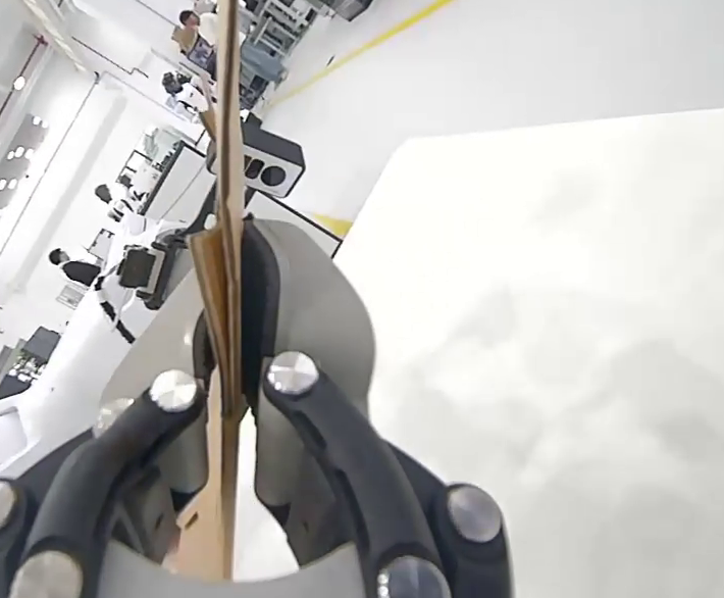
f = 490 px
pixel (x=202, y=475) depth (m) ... 0.085
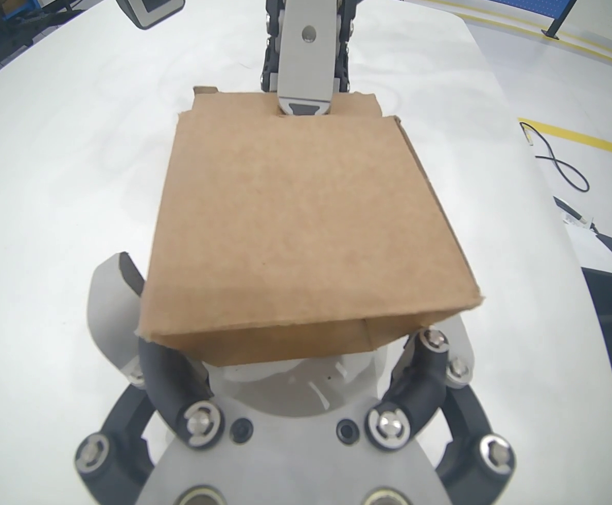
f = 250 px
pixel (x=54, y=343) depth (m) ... 0.110
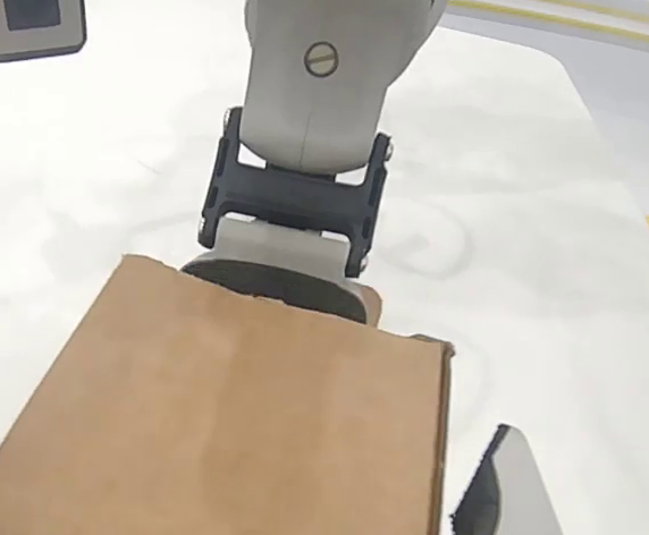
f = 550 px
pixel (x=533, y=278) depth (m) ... 0.316
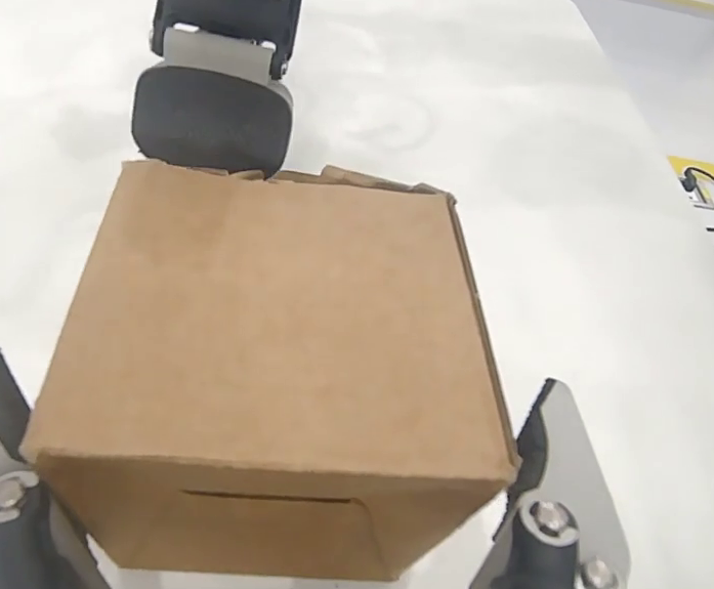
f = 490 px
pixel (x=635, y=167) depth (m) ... 0.337
